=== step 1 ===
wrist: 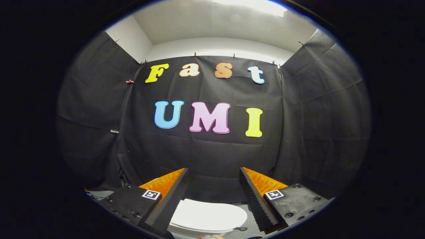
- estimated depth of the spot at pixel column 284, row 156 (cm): 86.9
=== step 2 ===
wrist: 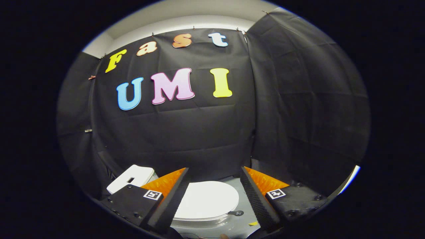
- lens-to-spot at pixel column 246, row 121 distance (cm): 97.3
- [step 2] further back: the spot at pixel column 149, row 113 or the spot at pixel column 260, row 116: spot at pixel column 260, row 116
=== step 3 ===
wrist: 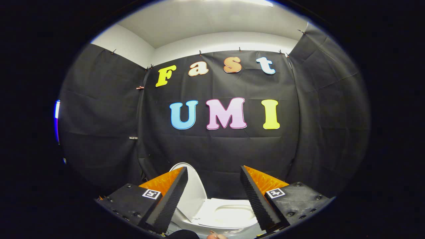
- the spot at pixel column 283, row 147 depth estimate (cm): 84.9
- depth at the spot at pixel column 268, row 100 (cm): 93.8
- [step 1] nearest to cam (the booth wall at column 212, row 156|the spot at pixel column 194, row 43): booth wall at column 212, row 156
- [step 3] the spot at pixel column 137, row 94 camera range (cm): 121.8
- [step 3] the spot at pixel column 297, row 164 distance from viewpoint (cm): 79.1
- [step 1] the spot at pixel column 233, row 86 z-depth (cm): 111.2
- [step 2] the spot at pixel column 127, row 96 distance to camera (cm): 73.1
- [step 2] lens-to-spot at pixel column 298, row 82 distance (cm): 55.9
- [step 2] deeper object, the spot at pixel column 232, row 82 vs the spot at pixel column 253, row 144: spot at pixel column 253, row 144
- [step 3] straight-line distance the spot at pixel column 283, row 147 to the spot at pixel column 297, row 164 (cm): 29.3
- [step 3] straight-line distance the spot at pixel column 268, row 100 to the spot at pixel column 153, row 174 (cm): 162.9
